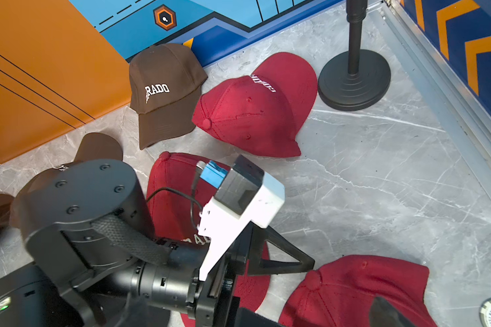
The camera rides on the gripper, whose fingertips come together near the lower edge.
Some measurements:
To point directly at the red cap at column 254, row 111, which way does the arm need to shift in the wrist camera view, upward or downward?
Up

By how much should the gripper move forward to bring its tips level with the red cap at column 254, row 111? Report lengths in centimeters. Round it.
About 27 cm

